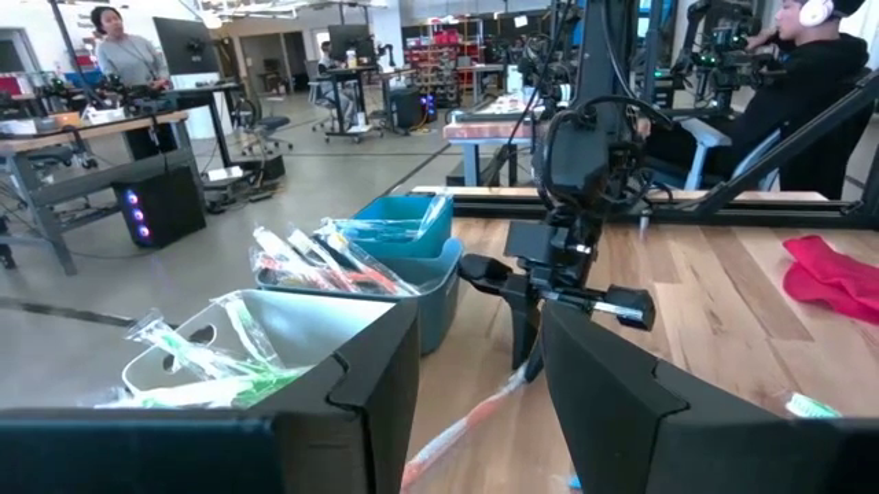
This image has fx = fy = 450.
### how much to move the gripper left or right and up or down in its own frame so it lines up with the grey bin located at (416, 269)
4.2 cm left; 14.7 cm down

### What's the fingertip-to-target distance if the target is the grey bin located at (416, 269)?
roughly 42.3 cm

